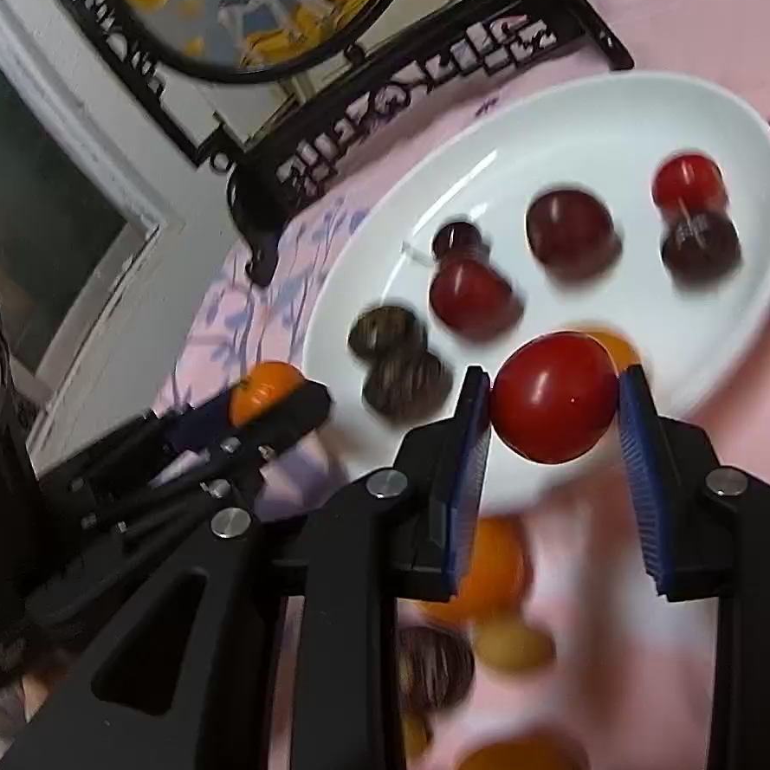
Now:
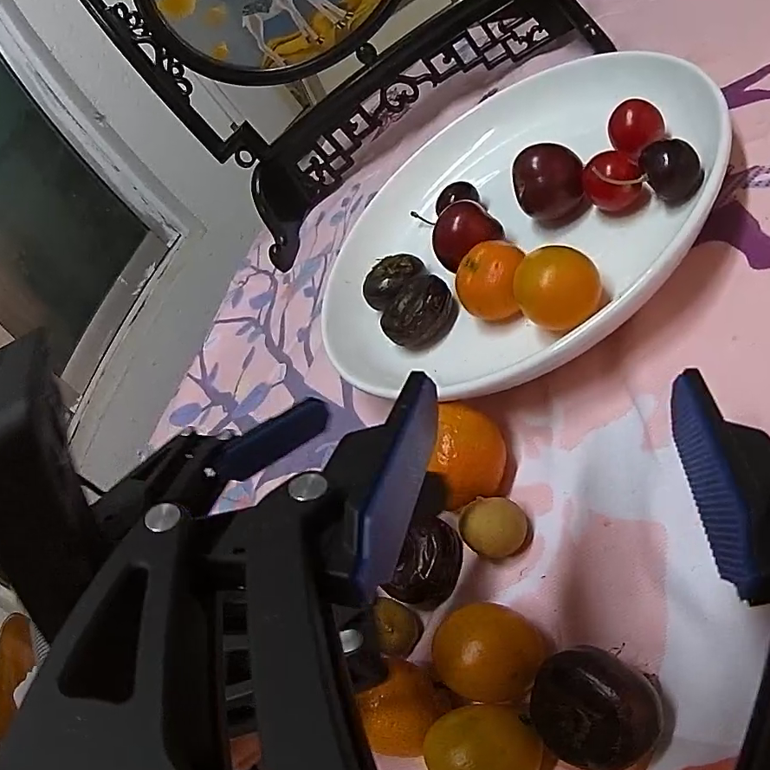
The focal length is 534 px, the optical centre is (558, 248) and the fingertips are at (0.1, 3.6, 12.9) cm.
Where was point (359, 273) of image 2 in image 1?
[344, 318]
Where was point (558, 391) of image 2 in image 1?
[584, 495]
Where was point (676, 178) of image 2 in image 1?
[728, 244]
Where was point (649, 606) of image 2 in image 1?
[685, 734]
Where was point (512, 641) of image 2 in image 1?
out of view
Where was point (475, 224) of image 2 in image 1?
[481, 286]
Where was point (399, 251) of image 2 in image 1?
[390, 298]
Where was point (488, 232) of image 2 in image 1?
[496, 295]
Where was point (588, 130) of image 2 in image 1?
[610, 163]
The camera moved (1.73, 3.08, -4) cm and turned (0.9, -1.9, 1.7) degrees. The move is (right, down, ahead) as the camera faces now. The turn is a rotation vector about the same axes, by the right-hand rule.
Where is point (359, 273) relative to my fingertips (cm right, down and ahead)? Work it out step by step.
Match in image 1: (344, 318)
Lens distortion: small
Corrected for the turn = (344, 318) rotated by (-0.9, 1.9, -1.7) degrees = (366, 332)
Parallax in y = 332 - 273 = 59 px
Pixels from centre = 332 - 248 = 84 px
Depth = (focal length · move down - pixels from centre · move ahead) / parallax = (534 · 3.08 - 84 · (-4)) / 59 = (1644.72 - (-336)) / 59 = 1980.72 / 59 = 33.6 cm
Right of the camera ≈ -13.2 cm
Down from the camera ≈ 1.7 cm
Offset = (right, down, depth) - fingertips = (-13.2, 1.7, 33.6) - (0.1, 3.6, 12.9) = (-13.3, -1.9, 20.7) cm
Between the fingers? no
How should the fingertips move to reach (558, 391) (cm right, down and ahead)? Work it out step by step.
Match in image 1: (584, 495)
Lens distortion: too large to triangulate
Estimated depth ≈ 21.8 cm
Right of the camera ≈ 0.0 cm
Down from the camera ≈ 6.0 cm
Offset = (right, down, depth) - fingertips = (0.0, 6.0, 21.8) - (0.1, 3.6, 12.9) = (-0.1, 2.4, 8.9) cm
Between the fingers? no
